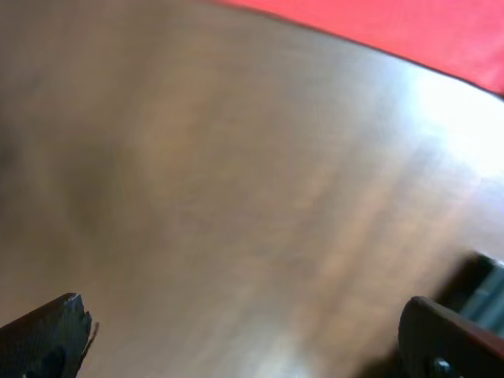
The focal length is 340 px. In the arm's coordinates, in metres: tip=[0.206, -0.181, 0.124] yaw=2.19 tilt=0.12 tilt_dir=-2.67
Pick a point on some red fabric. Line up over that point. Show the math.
Red fabric: pixel (503, 43)
Spot straight below the gripper: (240, 177)
Gap right in the image: about 0.154 m
Gap up in the image: about 0.083 m
Image right, in the arm's axes = (cos(yaw), sin(yaw)) = (cos(2.19), sin(2.19)) = (-0.580, 0.814)
Image up, in the arm's axes = (-sin(yaw), cos(yaw)) = (-0.814, -0.580)
Move = gap right * image right + gap up * image up = 0.154 * (-0.580, 0.814) + 0.083 * (-0.814, -0.580) = (-0.157, 0.077) m
Goal = tip + move = (0.206, -0.181) + (-0.157, 0.077) = (0.049, -0.104) m
Length of the move = sqrt((-0.157)^2 + 0.077^2) = 0.175 m
Lined up before moving (within 0.02 m)? 0.175 >= 0.02, so no
